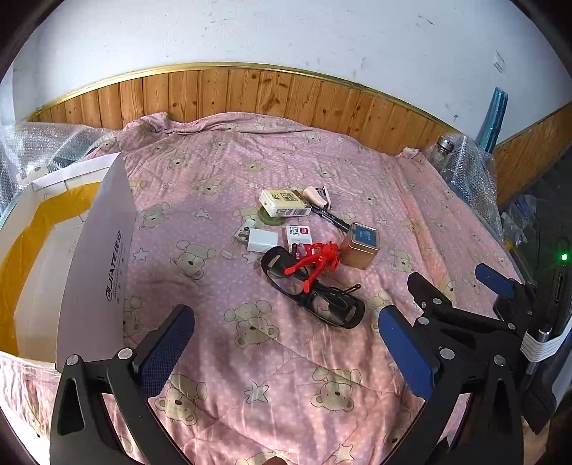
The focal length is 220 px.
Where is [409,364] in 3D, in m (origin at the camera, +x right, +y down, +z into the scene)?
(0.049, 0.049, 0.068)

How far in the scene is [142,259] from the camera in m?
0.27

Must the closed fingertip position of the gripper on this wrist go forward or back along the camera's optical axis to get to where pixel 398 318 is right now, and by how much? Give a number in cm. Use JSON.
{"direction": "back", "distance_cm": 4.3}

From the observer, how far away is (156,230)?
0.31 meters

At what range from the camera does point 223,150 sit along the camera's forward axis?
1.675 ft

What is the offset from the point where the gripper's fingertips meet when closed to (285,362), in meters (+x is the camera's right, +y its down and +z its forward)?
(-0.001, 0.098, 0.088)

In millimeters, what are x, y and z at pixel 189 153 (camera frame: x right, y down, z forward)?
(-236, -216, 469)

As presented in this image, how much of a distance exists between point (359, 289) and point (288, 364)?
152 mm

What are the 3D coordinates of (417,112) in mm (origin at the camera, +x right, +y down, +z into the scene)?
(494, -488, 606)

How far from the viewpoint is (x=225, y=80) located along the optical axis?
1.614 ft

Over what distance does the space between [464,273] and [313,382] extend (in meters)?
0.41

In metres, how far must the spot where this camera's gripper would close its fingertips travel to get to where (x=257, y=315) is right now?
0.14

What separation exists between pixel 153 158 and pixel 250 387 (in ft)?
1.70

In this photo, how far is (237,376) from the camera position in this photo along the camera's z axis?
19.7cm

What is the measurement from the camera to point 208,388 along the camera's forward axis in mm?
181

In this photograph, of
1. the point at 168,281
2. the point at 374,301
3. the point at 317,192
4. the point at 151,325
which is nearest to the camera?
the point at 151,325

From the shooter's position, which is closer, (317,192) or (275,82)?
(317,192)

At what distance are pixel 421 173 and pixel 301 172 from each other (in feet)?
1.55

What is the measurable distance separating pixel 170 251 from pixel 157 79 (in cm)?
56.0

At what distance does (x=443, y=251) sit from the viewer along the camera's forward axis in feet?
1.32

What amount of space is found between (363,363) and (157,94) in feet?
2.64

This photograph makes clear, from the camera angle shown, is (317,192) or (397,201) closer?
(317,192)

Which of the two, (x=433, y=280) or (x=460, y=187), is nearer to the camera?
(x=433, y=280)

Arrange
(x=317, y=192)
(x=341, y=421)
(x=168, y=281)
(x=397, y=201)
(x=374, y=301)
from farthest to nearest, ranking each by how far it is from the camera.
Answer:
(x=397, y=201) → (x=317, y=192) → (x=374, y=301) → (x=168, y=281) → (x=341, y=421)

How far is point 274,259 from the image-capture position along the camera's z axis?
11.08 inches

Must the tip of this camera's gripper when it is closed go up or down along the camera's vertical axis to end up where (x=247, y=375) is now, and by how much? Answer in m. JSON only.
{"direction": "down", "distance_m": 0.107}

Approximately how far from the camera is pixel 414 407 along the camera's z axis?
0.597ft
